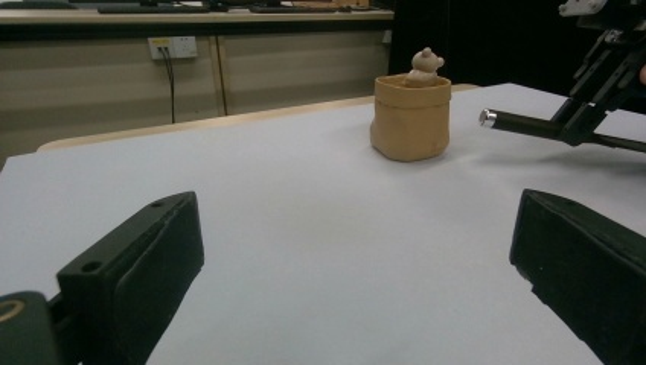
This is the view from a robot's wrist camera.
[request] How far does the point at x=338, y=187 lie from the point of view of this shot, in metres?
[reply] 0.300 m
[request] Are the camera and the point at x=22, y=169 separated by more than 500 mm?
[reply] No
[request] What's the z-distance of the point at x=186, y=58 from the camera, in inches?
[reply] 52.4 in
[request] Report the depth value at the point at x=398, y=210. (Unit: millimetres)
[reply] 271 mm
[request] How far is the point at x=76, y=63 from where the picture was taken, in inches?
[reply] 46.1 in
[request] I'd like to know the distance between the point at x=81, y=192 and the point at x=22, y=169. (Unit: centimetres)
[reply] 9.3 cm
